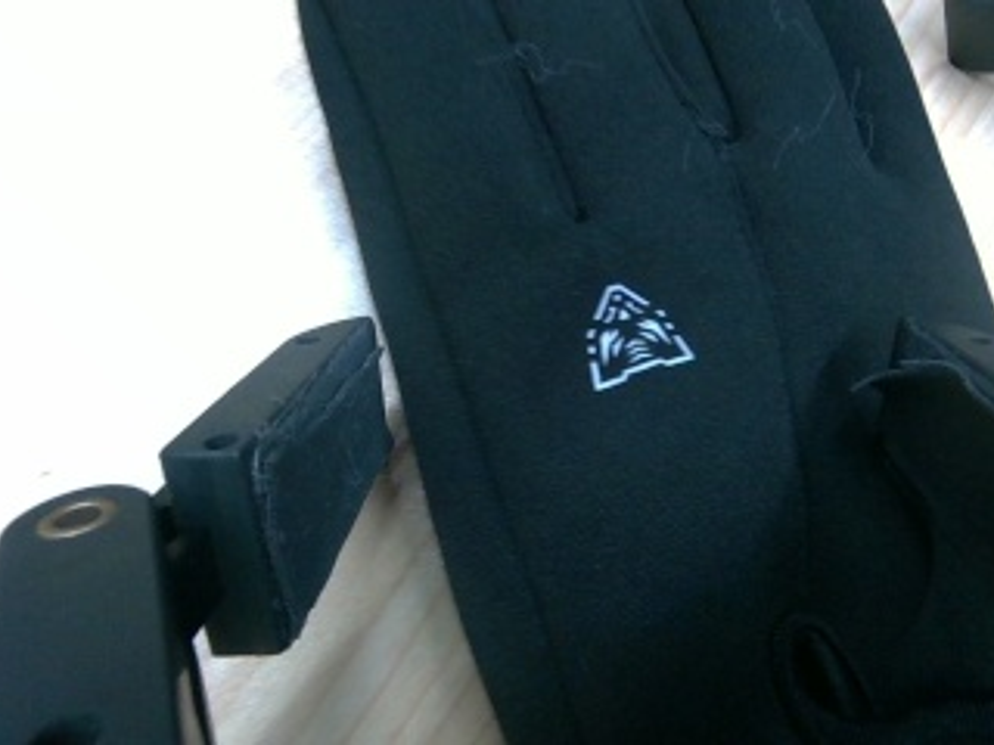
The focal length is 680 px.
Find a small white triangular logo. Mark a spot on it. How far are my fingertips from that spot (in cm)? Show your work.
Where the fingertips would meet: at (647, 384), depth ≈ 11.2 cm
Small white triangular logo: at (632, 336), depth ≈ 9.7 cm
Ahead = object depth − fingertip depth = 9.7 − 11.2 = -1.5 cm
Right of the fingertips ≈ -0.3 cm
Down from the fingertips ≈ -0.7 cm
Total distance = √(ahead² + right² + down²) = √((-1.5)² + (-0.3)² + (-0.7)²) = 1.7 cm
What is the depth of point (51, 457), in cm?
9.6
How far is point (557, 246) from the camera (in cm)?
10.0
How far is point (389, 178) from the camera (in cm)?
10.0
